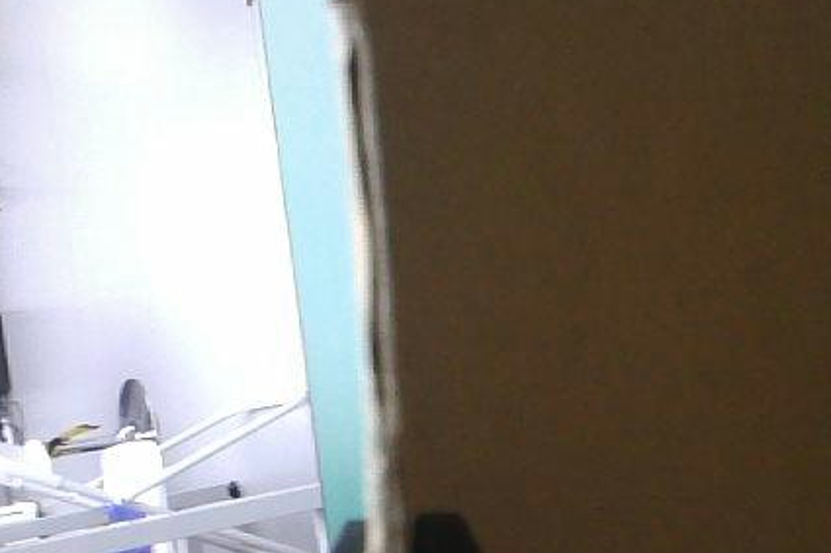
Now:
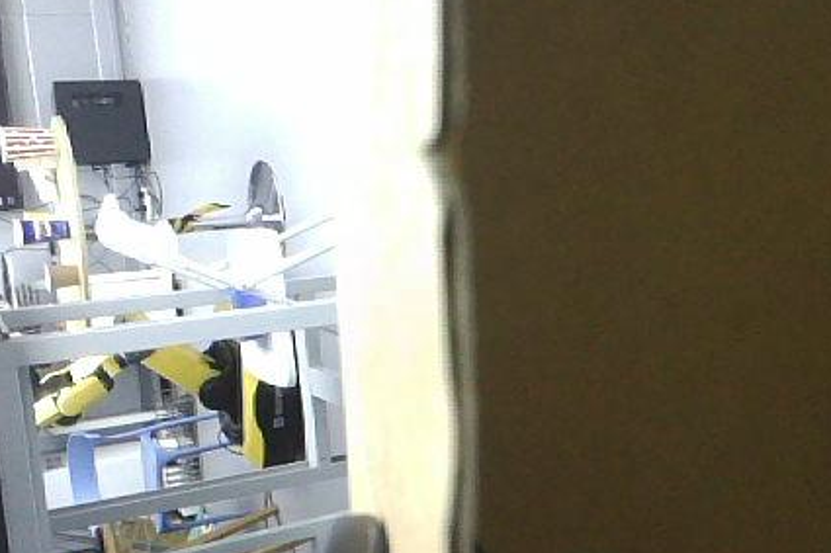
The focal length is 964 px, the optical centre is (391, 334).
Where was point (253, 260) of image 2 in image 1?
[130, 475]
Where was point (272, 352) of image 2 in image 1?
out of view
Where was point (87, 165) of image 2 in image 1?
out of view
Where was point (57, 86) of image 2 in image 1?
out of view
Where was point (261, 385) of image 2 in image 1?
out of view
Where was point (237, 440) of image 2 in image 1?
out of view
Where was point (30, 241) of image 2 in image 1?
out of view
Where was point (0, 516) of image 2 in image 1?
out of view
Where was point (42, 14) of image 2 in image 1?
out of view
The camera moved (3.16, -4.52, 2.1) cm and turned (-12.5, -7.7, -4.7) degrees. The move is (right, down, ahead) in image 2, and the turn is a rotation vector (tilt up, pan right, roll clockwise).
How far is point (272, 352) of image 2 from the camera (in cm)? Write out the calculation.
Match in image 1: out of view, so can't triangulate
Depth ≈ 281.9 cm
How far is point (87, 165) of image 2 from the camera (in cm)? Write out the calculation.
Match in image 1: out of view, so can't triangulate
Depth ≈ 517.3 cm
